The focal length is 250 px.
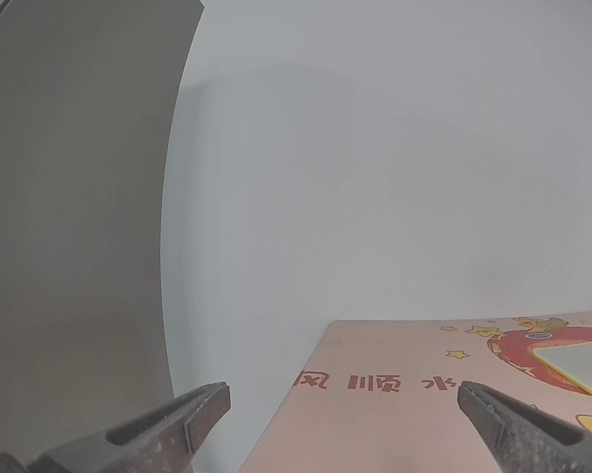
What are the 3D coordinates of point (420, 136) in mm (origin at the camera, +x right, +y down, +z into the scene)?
(310, -266, 570)

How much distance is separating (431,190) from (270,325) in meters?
0.53

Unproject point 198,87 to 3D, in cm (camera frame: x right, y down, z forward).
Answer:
(-33.3, -49.5, 75.4)

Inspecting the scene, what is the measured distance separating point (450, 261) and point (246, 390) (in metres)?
0.63

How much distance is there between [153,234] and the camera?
512 mm

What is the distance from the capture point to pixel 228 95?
2.352 ft

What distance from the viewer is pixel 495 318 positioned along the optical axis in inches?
18.45

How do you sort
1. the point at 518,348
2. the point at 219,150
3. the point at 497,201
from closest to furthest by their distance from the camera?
1. the point at 518,348
2. the point at 497,201
3. the point at 219,150

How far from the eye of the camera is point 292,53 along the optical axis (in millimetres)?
682

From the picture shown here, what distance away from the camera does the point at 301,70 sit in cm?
66.8

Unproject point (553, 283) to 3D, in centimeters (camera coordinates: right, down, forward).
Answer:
(67.5, 10.6, 43.0)

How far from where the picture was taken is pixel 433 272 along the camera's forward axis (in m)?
0.52

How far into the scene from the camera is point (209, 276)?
0.66 meters

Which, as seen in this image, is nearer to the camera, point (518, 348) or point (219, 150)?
point (518, 348)

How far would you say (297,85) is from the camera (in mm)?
664

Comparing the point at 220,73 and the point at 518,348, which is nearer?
the point at 518,348

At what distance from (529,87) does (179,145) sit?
1102mm

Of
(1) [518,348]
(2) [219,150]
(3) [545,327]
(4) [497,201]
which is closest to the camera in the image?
(1) [518,348]

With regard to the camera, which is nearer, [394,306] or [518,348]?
[518,348]

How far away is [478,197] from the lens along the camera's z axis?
0.52 m

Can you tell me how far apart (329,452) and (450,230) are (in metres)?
0.55

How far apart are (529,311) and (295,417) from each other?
0.65m

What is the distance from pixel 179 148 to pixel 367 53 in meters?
0.63
